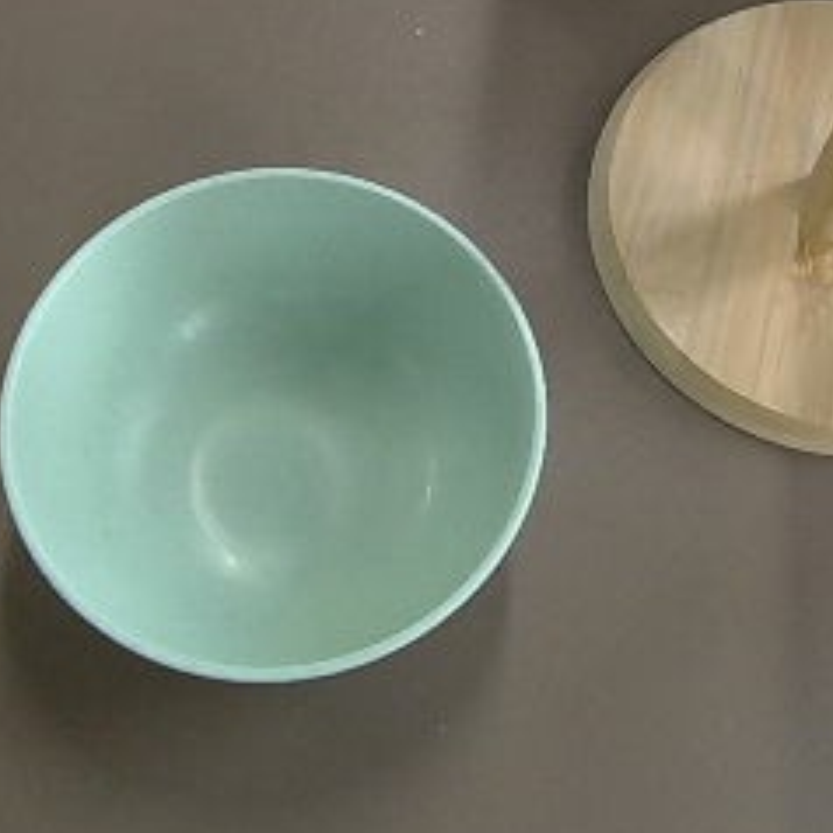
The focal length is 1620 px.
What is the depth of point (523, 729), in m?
0.43
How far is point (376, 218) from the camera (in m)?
0.43
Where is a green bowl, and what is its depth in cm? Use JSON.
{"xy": [274, 393], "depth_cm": 44.7}
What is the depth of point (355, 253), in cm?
43.5
